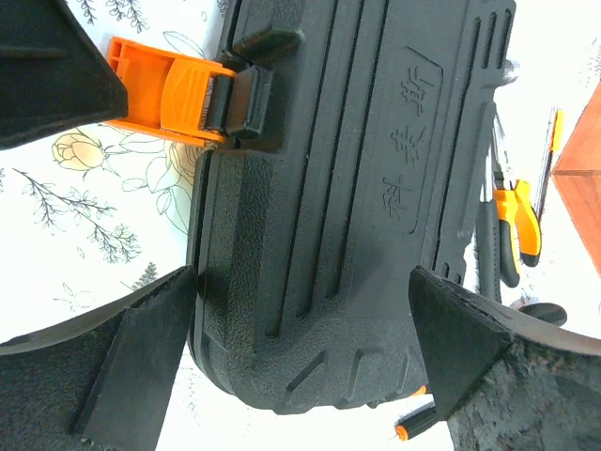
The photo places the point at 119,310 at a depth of 10cm.
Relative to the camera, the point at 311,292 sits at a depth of 15cm.
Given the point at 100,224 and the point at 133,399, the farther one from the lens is the point at 100,224.
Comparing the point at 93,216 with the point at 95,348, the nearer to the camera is the point at 95,348.
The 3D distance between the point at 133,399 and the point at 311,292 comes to 7cm.
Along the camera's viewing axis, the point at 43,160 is 15cm out.
